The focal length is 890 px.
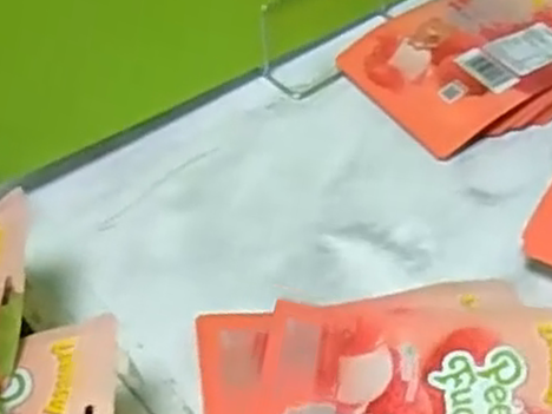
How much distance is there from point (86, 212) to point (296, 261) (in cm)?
17.9

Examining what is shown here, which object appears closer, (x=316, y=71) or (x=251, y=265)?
(x=251, y=265)

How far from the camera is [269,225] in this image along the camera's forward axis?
70.9 centimetres

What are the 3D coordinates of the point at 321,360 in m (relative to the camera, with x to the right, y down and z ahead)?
(0.030, 0.102, 0.605)

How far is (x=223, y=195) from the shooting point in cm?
73.7

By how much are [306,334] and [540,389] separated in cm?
15.5

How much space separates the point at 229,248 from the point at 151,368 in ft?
0.389

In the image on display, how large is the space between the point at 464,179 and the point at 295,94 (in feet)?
0.577

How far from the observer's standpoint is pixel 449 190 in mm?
721

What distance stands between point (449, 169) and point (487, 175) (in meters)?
0.030

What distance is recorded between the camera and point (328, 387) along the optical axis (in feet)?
1.949

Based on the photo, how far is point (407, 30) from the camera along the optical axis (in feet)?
2.660

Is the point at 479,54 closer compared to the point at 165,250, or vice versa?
the point at 165,250

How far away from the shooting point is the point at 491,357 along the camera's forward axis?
588mm

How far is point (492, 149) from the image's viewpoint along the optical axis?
75.0cm

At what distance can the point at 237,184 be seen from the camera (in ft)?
2.443

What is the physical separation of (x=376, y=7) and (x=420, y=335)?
1.245 feet

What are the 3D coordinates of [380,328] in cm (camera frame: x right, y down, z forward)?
(7.2, 8.3, 62.7)

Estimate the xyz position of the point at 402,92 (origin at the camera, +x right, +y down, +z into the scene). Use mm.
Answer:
(111, -100, 776)

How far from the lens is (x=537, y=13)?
799mm
